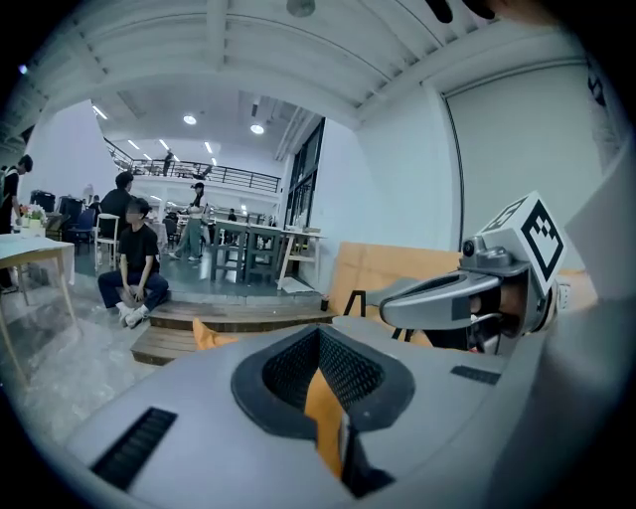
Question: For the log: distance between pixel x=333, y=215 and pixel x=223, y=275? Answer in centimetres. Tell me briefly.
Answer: The actual distance between pixel x=333, y=215 and pixel x=223, y=275 is close to 183.0 cm.

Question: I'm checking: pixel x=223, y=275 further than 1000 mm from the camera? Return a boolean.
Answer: true

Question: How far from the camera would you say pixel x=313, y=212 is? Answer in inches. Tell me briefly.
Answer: Pixel x=313, y=212 appears at a camera distance of 113.1 in.

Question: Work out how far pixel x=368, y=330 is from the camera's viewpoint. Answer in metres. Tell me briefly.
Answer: The depth of pixel x=368, y=330 is 0.860 m.

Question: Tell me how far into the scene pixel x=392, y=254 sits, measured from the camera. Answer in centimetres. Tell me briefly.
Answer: The camera is separated from pixel x=392, y=254 by 114.4 cm.

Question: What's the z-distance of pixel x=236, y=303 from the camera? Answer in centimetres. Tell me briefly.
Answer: The range from the camera to pixel x=236, y=303 is 138.3 cm.

